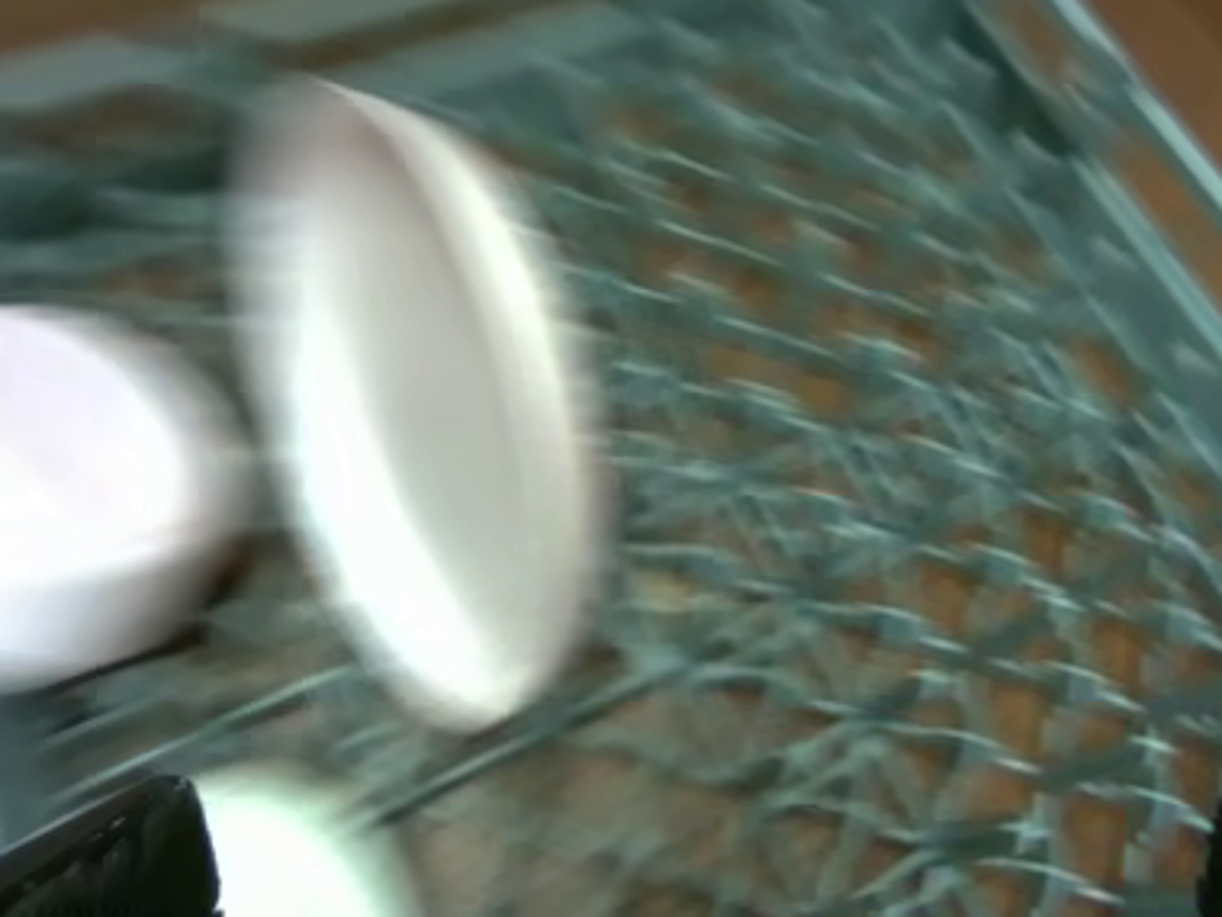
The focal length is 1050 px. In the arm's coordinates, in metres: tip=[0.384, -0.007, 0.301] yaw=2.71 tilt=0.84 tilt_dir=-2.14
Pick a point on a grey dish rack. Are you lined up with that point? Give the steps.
Grey dish rack: at (1030, 590)
Going straight down, the gripper lands at: (580, 880)
Error right in the image ~ 0.178 m
Error up in the image ~ 0.112 m
Image right, in the arm's axes = (cos(yaw), sin(yaw)) = (cos(2.71), sin(2.71)) = (-0.908, 0.418)
Image up, in the arm's axes = (-sin(yaw), cos(yaw)) = (-0.418, -0.908)
Move = error right * image right + error up * image up = 0.178 * (-0.908, 0.418) + 0.112 * (-0.418, -0.908) = (-0.208, -0.027) m
Target = tip + move = (0.384, -0.007) + (-0.208, -0.027) = (0.176, -0.034) m
Length of the move = sqrt((-0.208)**2 + (-0.027)**2) = 0.210 m
Lined up (within 0.02 m)? 0.210 >= 0.02, so no
